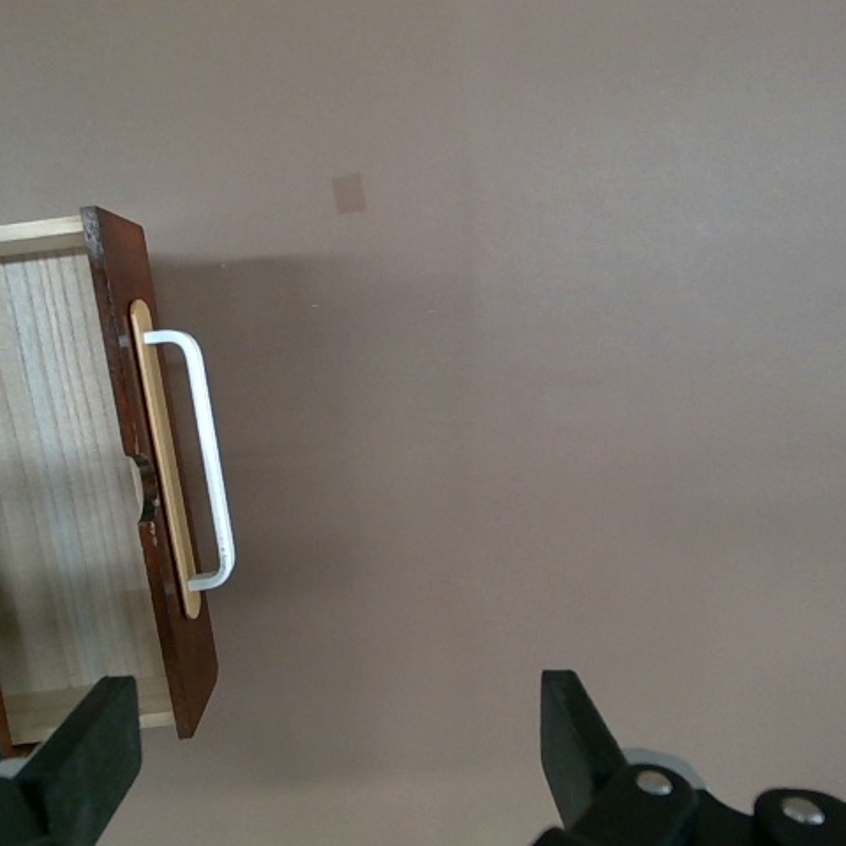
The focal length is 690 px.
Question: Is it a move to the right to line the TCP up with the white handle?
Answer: no

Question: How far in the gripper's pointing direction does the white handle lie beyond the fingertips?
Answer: 0.265 metres

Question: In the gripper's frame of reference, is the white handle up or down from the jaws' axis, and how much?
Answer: up 0.068 metres

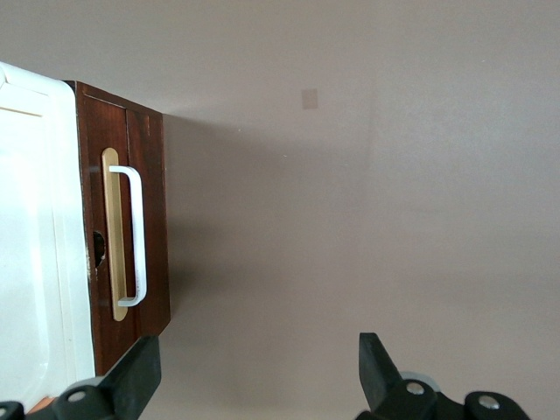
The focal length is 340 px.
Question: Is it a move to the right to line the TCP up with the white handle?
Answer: no

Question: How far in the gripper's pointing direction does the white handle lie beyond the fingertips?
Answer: 0.269 metres

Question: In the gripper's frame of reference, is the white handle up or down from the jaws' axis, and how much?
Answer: up 0.061 metres

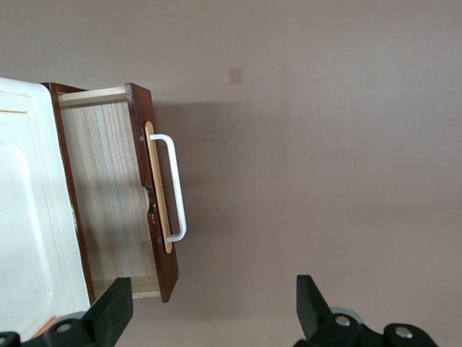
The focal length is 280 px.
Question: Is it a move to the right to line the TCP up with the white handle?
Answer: no

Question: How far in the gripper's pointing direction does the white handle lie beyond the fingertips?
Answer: 0.257 metres

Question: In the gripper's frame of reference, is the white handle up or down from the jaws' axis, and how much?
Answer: up 0.069 metres

